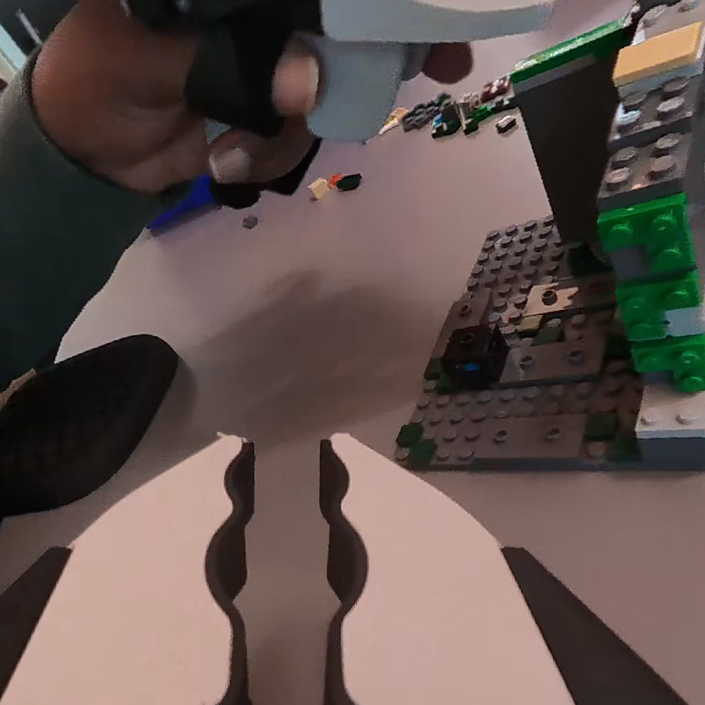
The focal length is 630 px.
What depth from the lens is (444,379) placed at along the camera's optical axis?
0.24m

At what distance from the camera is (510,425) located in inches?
8.13

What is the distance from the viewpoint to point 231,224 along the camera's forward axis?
50.9 cm

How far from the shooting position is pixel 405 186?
1.284 ft

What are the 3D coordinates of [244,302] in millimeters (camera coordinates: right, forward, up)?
(-68, 393, 27)

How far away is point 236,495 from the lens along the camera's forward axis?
0.11 meters

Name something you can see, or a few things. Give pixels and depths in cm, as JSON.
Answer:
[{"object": "dark grey baseplate", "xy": [511, 424], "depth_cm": 20.7}, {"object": "wall", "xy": [673, 221], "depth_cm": 14.3}]

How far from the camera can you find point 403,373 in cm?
26.5

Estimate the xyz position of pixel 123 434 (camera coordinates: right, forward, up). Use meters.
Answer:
(-0.126, 0.330, -0.045)

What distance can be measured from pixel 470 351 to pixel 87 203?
7.00 inches

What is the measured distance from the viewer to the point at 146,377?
1.166 ft

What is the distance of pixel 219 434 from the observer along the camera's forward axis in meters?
0.30
